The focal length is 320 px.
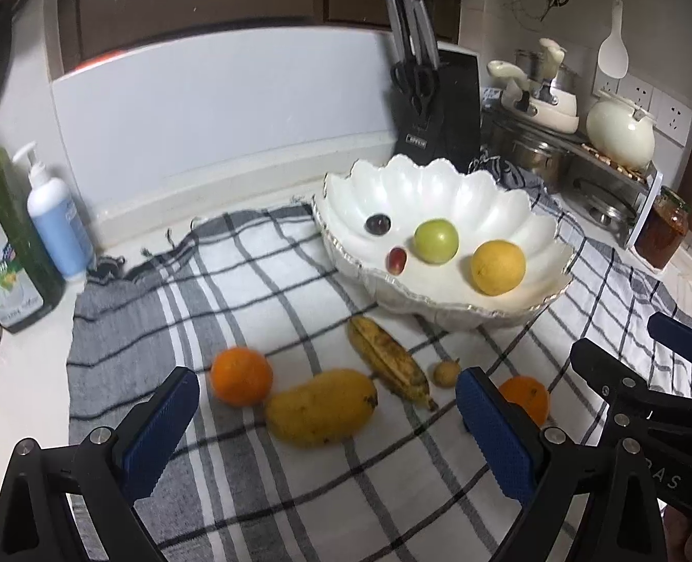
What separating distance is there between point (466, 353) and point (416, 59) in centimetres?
41.0

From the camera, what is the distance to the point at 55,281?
0.875ft

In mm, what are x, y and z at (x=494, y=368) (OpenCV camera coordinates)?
(132, 77, 252)

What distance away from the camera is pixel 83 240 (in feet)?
0.936

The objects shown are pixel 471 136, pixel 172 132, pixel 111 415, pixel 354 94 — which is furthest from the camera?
pixel 471 136

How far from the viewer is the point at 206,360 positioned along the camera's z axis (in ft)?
0.799

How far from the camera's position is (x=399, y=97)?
0.482 meters

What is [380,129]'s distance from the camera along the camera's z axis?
0.528 metres

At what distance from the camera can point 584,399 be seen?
0.724ft

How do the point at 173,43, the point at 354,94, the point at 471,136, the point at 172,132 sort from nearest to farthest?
the point at 173,43, the point at 172,132, the point at 354,94, the point at 471,136

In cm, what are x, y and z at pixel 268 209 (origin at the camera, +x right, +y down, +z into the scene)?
(-10.4, -9.7, 41.0)

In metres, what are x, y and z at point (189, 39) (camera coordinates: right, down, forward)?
(-0.187, -0.297, 0.268)

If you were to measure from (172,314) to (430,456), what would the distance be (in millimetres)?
262

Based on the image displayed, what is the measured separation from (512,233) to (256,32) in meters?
0.427

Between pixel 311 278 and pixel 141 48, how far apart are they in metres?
0.357

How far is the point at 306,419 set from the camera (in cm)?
18.5

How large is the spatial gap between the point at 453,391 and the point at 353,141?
430mm

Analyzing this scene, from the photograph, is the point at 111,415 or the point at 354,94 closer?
the point at 111,415

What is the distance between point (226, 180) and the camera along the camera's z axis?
409 mm

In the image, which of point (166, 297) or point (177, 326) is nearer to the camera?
point (177, 326)

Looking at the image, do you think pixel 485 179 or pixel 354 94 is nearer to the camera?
pixel 485 179

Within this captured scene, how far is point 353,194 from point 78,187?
367 millimetres

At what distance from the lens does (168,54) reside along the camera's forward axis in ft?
0.867
